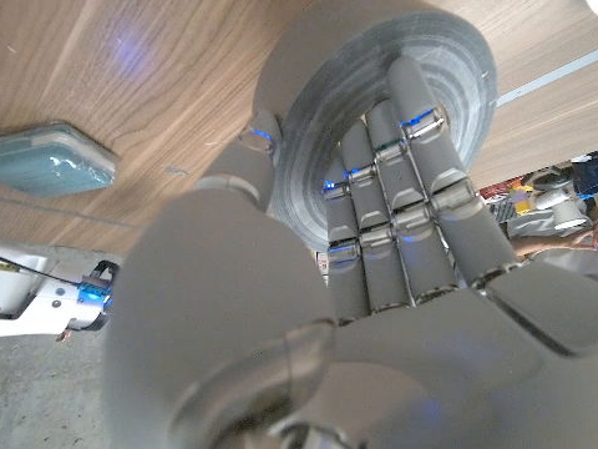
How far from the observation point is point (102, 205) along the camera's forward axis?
55.0 centimetres

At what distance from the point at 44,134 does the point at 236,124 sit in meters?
0.213

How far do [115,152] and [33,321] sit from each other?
0.209 metres

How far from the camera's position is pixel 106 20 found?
252mm

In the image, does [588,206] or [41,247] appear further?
[588,206]

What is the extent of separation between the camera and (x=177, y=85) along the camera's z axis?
310 millimetres

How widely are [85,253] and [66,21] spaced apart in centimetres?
67.3

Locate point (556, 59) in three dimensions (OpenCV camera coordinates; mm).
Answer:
(284, -167, 288)

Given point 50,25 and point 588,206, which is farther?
point 588,206

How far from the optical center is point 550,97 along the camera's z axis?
0.339m

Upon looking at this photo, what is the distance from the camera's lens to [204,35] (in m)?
0.262

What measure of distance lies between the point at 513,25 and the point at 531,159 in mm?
303

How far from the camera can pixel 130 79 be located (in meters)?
0.304

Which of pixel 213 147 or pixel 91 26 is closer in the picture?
pixel 91 26

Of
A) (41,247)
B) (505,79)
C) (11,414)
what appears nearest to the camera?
(505,79)

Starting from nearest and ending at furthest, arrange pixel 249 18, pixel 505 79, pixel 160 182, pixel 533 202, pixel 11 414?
pixel 249 18
pixel 505 79
pixel 160 182
pixel 11 414
pixel 533 202

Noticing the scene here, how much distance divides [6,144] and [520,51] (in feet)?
1.906

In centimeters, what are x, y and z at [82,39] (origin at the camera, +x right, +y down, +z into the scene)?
(-18.7, -14.8, 26.7)

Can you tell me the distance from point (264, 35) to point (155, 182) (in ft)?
1.033

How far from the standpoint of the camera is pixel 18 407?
2.048ft

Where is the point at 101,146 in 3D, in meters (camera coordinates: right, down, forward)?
(-0.256, -0.092, 0.392)

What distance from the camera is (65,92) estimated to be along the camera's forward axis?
0.318 meters

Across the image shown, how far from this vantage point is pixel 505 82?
31.6 centimetres
